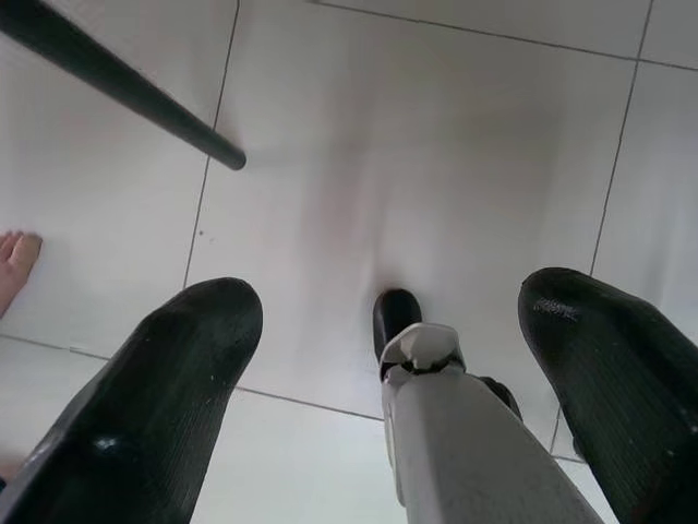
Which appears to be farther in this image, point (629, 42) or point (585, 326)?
point (629, 42)

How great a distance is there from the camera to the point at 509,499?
0.479 feet

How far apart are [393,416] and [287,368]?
41.0cm

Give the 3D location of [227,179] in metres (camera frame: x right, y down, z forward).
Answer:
(-0.195, -0.122, 0.676)

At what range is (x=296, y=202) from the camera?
67.0 centimetres

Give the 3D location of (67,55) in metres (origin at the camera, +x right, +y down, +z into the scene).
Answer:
(-0.195, -0.138, 0.297)

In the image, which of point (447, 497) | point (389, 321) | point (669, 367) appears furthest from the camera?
point (389, 321)

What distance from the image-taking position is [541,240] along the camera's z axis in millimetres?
642

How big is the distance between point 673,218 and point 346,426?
0.560m

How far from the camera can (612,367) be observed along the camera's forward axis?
0.235 feet

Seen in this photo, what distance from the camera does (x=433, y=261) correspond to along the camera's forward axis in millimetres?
657

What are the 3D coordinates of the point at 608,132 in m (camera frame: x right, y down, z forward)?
(0.361, -0.181, 0.629)

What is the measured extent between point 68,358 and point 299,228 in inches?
16.79

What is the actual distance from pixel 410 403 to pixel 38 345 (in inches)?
27.55

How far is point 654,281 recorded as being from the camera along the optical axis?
631mm

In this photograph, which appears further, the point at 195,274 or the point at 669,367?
the point at 195,274

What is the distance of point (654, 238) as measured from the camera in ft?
2.062

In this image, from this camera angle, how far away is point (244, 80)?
67.1 cm

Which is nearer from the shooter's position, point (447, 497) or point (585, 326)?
point (585, 326)

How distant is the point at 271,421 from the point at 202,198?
35.9 centimetres

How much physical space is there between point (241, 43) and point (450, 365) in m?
0.586

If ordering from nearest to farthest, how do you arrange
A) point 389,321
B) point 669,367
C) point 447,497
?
1. point 669,367
2. point 447,497
3. point 389,321

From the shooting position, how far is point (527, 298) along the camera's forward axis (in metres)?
0.097
